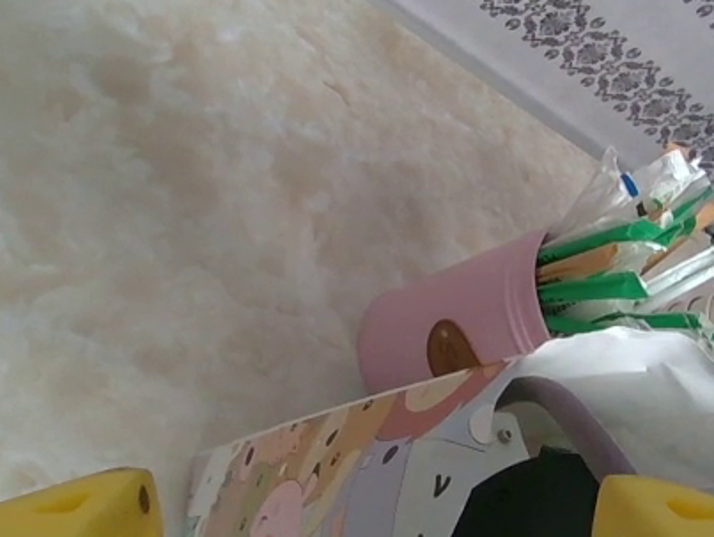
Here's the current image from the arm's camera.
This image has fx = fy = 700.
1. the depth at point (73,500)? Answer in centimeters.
The depth is 8 centimeters.
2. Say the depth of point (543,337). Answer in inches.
14 inches.
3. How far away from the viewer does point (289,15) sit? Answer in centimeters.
Maybe 55 centimeters.
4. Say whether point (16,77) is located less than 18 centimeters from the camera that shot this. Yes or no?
no
